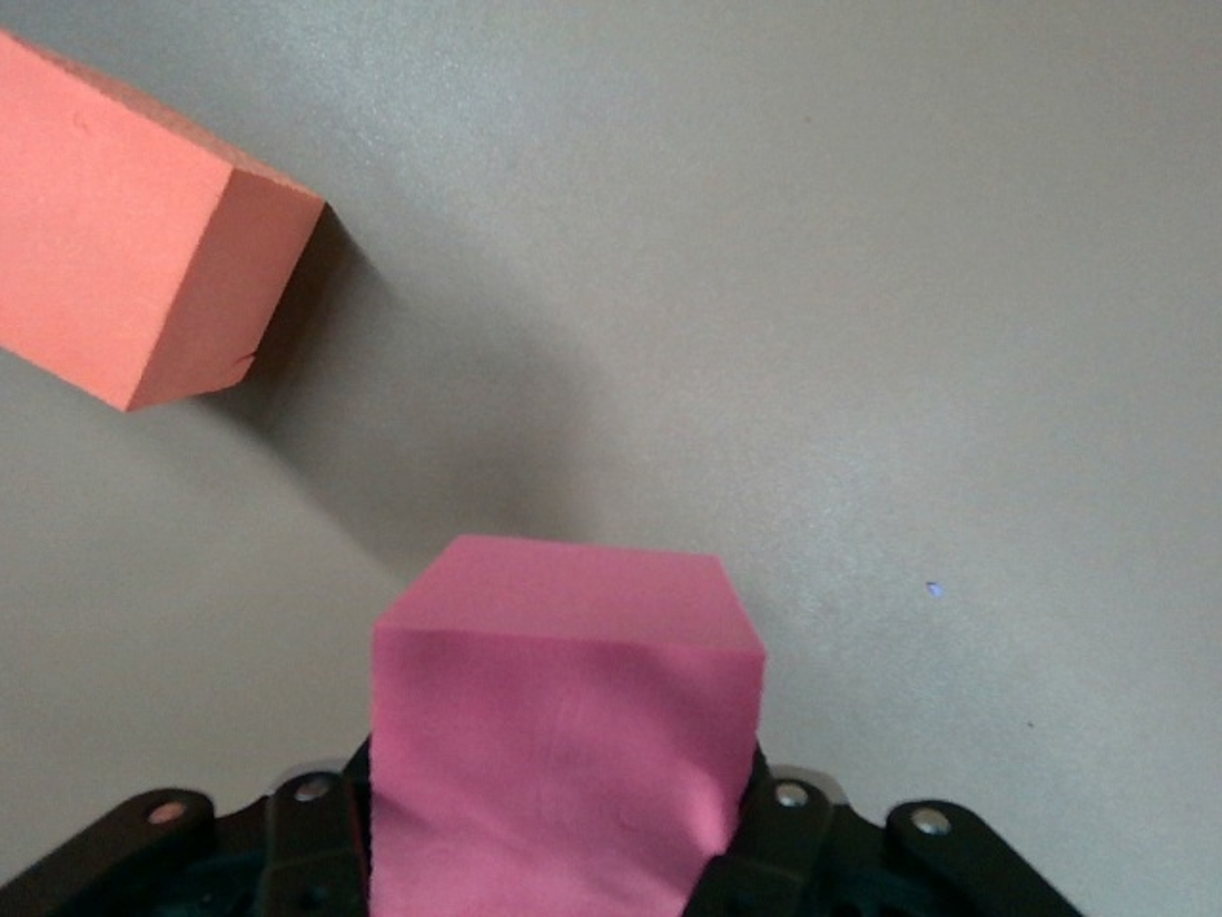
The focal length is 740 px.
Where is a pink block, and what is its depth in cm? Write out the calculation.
Location: (566, 688)
Edge pixels: (372, 726), (754, 729)
Size in the image = sqrt((754 - 372)^2 + (729 - 726)^2) = 382 px
Actual size: about 5.8 cm
Distance from the camera = focal length * actual size / size in the image = 740 * 5.8 / 382 = 11.2 cm
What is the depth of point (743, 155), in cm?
21.9
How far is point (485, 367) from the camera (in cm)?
22.9
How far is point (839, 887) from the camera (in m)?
0.10
